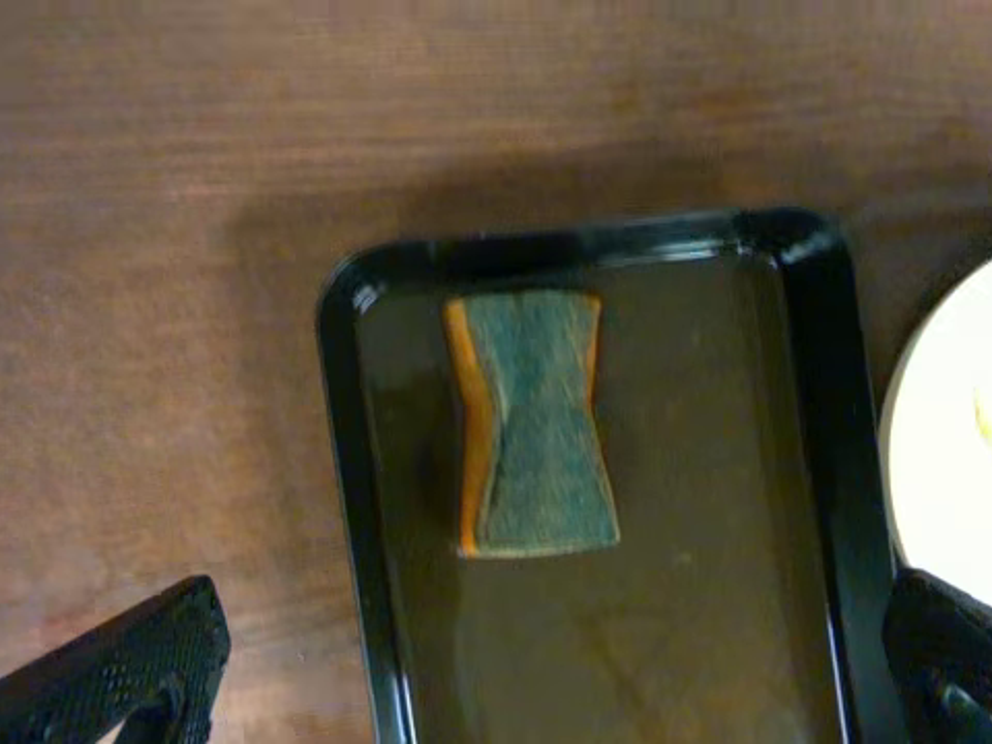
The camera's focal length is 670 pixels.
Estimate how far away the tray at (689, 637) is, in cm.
25.1
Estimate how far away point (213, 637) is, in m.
0.093
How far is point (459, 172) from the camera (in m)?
0.262
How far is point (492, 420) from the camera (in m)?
0.231
